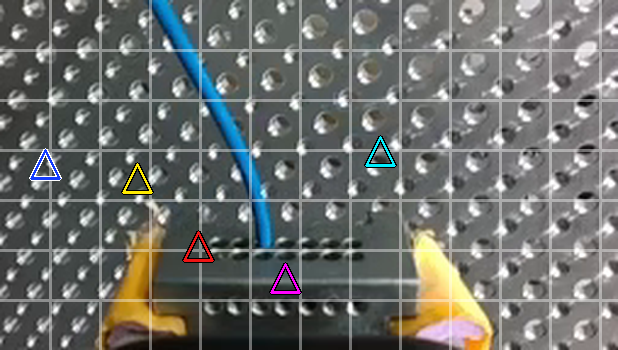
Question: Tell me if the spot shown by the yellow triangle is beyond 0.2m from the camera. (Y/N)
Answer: Y

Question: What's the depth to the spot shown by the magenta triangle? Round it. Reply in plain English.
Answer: I'd say 0.11m.

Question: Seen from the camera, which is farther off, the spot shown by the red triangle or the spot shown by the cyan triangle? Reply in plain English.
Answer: I'd go with the spot shown by the cyan triangle.

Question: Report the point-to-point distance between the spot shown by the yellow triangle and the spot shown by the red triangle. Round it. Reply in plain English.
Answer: I get 0.22m.

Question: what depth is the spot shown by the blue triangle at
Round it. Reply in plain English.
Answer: The spot shown by the blue triangle sits about 0.34m away.

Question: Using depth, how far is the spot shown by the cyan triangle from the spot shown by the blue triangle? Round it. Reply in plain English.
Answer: About 0.16m, straight-line.

